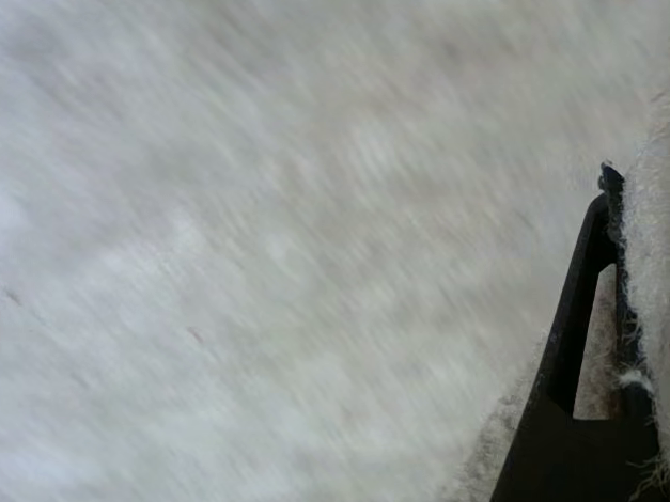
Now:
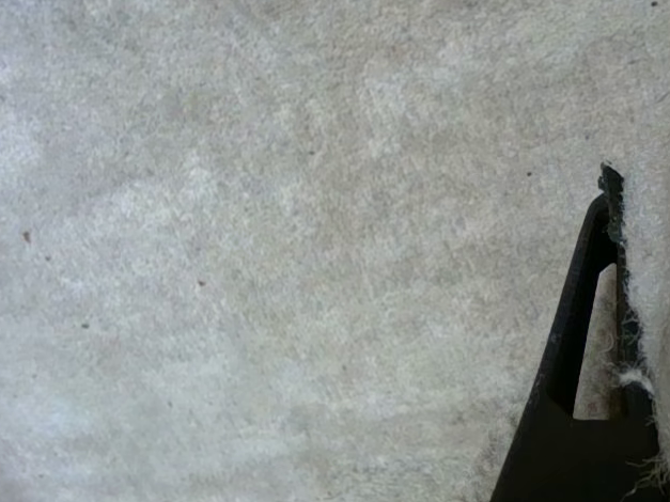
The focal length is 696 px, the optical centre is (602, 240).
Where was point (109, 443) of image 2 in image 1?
[111, 491]
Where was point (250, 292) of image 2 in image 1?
[245, 340]
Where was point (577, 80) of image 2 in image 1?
[567, 125]
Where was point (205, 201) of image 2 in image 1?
[193, 255]
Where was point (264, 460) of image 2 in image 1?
[270, 501]
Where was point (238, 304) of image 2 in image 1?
[234, 353]
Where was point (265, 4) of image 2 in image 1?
[245, 61]
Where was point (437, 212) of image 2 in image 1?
[431, 257]
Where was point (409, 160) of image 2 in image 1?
[400, 208]
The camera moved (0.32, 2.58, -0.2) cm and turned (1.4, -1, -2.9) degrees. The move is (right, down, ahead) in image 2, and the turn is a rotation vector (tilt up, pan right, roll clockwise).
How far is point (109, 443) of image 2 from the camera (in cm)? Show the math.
Same point in image 1: (111, 491)
Lens distortion: too large to triangulate
Estimated depth ≈ 46.5 cm
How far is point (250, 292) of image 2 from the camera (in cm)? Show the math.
Same point in image 1: (245, 340)
Lens distortion: small
Corrected for the turn = (245, 340) rotated by (-1.4, 1, 2.9) degrees = (254, 339)
Parallax in y = 339 - 292 = 47 px
Pixels from centre = 339 - 240 = 99 px
Depth = (focal length · move down - pixels from centre · move ahead) / parallax = (696 · 2.58 - 99 · (-0.2)) / 47 = (1795.68 - (-19.8)) / 47 = 1815.48 / 47 = 38.6 cm
